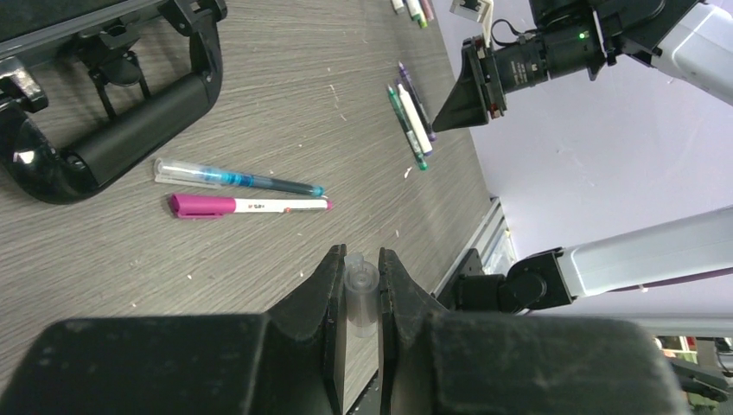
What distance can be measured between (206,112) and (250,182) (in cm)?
5.6

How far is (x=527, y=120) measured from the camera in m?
0.682

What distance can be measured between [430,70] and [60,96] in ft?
1.671

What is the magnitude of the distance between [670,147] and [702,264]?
1.046 ft

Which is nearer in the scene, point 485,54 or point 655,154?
point 485,54

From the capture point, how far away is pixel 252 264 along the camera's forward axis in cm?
27.2

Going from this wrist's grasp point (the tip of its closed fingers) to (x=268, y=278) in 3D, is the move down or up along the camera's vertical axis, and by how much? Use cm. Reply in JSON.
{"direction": "down", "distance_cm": 3.4}

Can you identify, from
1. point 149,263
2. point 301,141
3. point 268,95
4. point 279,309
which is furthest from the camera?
point 301,141

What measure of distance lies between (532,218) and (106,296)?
72.7cm

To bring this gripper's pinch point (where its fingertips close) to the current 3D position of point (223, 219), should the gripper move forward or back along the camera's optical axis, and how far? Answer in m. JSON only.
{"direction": "forward", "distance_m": 0.108}

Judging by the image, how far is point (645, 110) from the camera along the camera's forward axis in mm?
592

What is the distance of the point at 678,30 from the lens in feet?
1.178

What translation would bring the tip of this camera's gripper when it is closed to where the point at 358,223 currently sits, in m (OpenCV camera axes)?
(-0.006, -0.004, 0.230)

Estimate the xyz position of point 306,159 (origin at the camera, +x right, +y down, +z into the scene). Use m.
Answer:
(-0.054, -0.045, 0.334)

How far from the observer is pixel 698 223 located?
1.198ft

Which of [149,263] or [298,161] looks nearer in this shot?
[149,263]

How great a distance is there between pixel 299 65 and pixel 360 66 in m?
0.105

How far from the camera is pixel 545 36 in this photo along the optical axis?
42.3cm

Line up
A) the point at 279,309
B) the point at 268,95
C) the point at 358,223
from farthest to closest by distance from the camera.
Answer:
the point at 358,223, the point at 268,95, the point at 279,309

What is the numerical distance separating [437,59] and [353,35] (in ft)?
0.817

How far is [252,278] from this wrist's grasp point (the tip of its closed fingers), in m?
0.147

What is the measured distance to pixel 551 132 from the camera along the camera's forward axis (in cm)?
67.1

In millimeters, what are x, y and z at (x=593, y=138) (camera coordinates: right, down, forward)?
(393, -123, 642)

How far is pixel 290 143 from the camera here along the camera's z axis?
32.2 cm

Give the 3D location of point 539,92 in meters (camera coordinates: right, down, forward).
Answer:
(0.306, -0.206, 0.655)

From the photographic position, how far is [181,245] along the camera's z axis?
0.231 metres

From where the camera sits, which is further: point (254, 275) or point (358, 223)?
point (358, 223)
